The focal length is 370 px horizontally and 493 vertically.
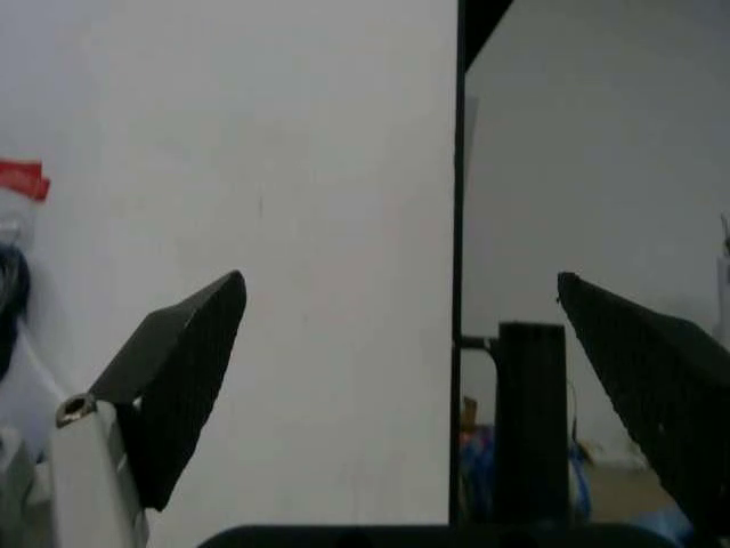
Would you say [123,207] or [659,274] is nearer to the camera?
[123,207]

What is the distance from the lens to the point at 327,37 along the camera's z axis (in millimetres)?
480

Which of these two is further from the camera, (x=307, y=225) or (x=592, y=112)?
(x=592, y=112)

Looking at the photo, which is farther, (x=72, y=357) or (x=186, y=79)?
(x=186, y=79)

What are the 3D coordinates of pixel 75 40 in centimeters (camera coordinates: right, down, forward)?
(-33.2, -20.6, 42.5)

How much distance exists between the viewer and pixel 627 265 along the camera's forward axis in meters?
2.02

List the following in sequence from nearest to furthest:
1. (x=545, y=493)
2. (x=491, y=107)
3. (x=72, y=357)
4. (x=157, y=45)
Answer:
(x=72, y=357) < (x=157, y=45) < (x=545, y=493) < (x=491, y=107)

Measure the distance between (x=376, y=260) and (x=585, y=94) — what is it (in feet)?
6.99

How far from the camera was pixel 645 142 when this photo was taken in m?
2.06

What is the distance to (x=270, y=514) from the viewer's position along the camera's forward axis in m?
0.42

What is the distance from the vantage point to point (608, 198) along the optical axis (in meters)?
2.01

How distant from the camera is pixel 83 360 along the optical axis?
400 mm

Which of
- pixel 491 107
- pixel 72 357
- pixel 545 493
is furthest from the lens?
pixel 491 107

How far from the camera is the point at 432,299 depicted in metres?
0.48

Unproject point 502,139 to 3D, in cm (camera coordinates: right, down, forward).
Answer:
(75.0, -55.2, 197.7)

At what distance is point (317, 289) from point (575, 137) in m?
2.08

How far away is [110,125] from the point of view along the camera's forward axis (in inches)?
16.66

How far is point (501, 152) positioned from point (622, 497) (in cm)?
140.3

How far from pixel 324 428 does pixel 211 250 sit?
0.676 ft

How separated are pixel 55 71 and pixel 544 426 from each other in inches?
48.68

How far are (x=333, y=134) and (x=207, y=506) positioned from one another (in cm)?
36.0

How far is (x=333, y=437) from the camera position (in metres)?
0.44

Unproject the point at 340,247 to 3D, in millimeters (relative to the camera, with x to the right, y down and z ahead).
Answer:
(-27, -28, 462)
